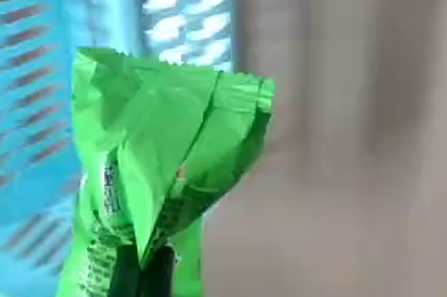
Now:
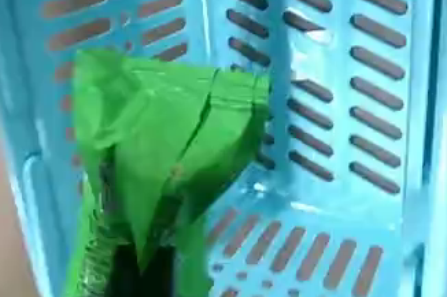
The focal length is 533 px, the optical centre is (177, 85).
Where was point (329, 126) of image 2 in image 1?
hidden
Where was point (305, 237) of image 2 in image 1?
hidden
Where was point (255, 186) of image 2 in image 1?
hidden
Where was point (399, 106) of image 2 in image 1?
hidden
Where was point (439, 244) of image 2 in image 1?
hidden
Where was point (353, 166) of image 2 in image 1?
hidden
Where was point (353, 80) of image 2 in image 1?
hidden
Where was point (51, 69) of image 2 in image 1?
out of view
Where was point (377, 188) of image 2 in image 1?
hidden
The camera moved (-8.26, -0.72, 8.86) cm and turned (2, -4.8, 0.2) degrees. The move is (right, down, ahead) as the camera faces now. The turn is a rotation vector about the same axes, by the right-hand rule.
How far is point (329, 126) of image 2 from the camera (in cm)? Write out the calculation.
Same point in image 1: hidden, so can't triangulate
Depth: about 38.4 cm
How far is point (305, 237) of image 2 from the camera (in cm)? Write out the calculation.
Same point in image 1: hidden, so can't triangulate
Depth: about 39.2 cm
